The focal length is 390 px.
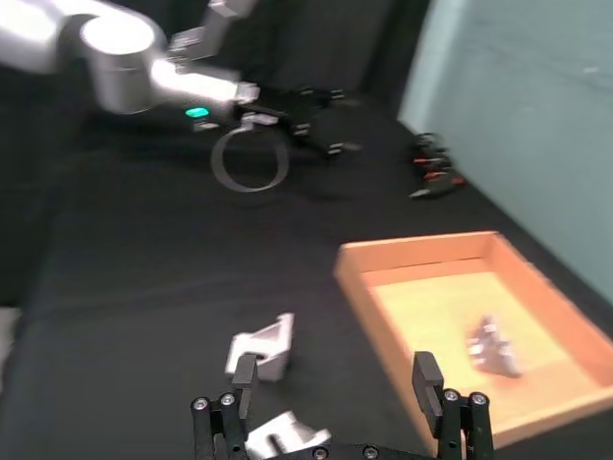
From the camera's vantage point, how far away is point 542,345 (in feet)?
1.246

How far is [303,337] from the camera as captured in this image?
0.335 metres

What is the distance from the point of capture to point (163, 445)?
0.248 metres

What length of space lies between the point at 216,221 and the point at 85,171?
0.590ft

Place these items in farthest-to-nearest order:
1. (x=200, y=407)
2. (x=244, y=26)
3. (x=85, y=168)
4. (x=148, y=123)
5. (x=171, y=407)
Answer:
(x=244, y=26) > (x=148, y=123) > (x=85, y=168) > (x=171, y=407) > (x=200, y=407)

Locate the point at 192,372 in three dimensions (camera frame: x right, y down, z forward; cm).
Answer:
(-8.7, 10.8, 29.2)

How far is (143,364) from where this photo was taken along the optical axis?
0.951ft

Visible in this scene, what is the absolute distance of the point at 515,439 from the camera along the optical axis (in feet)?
0.950

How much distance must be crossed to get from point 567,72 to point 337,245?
2.174 feet

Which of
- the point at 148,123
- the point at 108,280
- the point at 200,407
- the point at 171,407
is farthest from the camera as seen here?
the point at 148,123

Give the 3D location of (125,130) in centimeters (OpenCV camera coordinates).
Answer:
(-26.5, -14.6, 56.4)

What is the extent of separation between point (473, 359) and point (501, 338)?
1.37 inches

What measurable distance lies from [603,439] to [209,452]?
13.70 inches

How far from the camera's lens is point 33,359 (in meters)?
0.278

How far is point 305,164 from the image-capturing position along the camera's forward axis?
22.99 inches

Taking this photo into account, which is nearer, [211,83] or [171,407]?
[171,407]

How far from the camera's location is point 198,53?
0.382 meters

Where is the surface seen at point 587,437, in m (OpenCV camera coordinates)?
(0.228, 0.168, 0.310)

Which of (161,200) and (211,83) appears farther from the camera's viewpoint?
(161,200)

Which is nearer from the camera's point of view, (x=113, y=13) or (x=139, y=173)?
(x=113, y=13)

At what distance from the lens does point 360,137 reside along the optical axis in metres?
0.706

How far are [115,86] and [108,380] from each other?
290mm

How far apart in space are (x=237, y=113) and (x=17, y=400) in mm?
318
